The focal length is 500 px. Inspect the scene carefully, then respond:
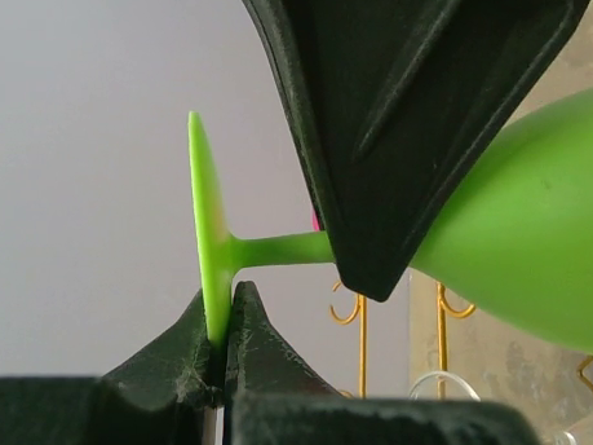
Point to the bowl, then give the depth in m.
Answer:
(565,230), 0.116 m

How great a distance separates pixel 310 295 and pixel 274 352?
63.6 cm

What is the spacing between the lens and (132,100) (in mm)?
641

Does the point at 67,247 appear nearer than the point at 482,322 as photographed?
Yes

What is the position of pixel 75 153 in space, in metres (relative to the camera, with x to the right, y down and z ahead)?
(-0.271, -0.085, 0.594)

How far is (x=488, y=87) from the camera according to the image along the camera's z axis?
114 mm

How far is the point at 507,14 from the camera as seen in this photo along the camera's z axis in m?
0.11

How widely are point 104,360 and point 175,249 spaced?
0.16m

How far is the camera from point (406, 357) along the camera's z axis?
781 millimetres

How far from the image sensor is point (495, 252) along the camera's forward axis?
4.87 inches

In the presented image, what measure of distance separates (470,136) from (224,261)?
6.3 cm

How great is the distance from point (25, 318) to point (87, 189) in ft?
0.54

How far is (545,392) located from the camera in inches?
23.00

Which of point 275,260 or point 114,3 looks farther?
point 114,3

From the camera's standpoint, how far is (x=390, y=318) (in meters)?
0.78

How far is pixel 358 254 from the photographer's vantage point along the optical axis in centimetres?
12.6

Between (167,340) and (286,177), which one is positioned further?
(286,177)

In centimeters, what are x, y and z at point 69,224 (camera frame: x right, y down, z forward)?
(-27.0, 0.2, 57.8)
